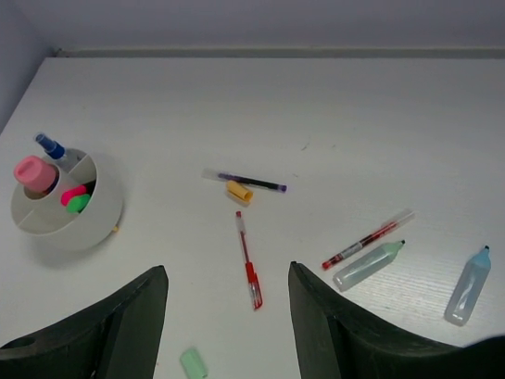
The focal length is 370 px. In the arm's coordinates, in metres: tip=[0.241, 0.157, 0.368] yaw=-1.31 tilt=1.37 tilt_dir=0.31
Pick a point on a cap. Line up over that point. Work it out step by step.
Cap: at (37, 175)
Spot straight below the gripper: (306, 369)
Gap right in the image ≈ -0.315 m
Gap up in the image ≈ 0.231 m
Image right, in the arm's axes = (cos(yaw), sin(yaw)) = (cos(-1.31), sin(-1.31)) = (0.258, -0.966)
Image up, in the arm's axes = (-sin(yaw), cos(yaw)) = (0.966, 0.258)
Move = gap right · image right + gap up · image up = -0.315 · (0.258, -0.966) + 0.231 · (0.966, 0.258) = (0.142, 0.364) m
Target = tip + move = (0.241, 0.157) + (0.142, 0.364) = (0.383, 0.521) m
Length of the move = √(0.142² + 0.364²) = 0.391 m
Lined up before the move (within 0.02 m)? 0.391 ≥ 0.02, so no
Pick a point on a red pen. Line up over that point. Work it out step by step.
Red pen: at (251, 275)
Spot straight below the gripper: (306, 369)
Gap right in the image ≈ -0.063 m
Gap up in the image ≈ 0.121 m
Image right, in the arm's axes = (cos(yaw), sin(yaw)) = (cos(-1.31), sin(-1.31)) = (0.258, -0.966)
Image up, in the arm's axes = (-sin(yaw), cos(yaw)) = (0.966, 0.258)
Move = gap right · image right + gap up · image up = -0.063 · (0.258, -0.966) + 0.121 · (0.966, 0.258) = (0.101, 0.092) m
Target = tip + move = (0.241, 0.157) + (0.101, 0.092) = (0.342, 0.249) m
Length of the move = √(0.101² + 0.092²) = 0.137 m
Lined up before the move (within 0.02 m)? 0.137 ≥ 0.02, so no
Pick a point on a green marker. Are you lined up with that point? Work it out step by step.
Green marker: at (78, 203)
Spot straight below the gripper: (306, 369)
Gap right in the image ≈ -0.271 m
Gap up in the image ≈ 0.202 m
Image right, in the arm's axes = (cos(yaw), sin(yaw)) = (cos(-1.31), sin(-1.31)) = (0.258, -0.966)
Image up, in the arm's axes = (-sin(yaw), cos(yaw)) = (0.966, 0.258)
Move = gap right · image right + gap up · image up = -0.271 · (0.258, -0.966) + 0.202 · (0.966, 0.258) = (0.125, 0.314) m
Target = tip + move = (0.241, 0.157) + (0.125, 0.314) = (0.366, 0.471) m
Length of the move = √(0.125² + 0.314²) = 0.338 m
Lined up (within 0.02 m)? 0.338 ≥ 0.02, so no
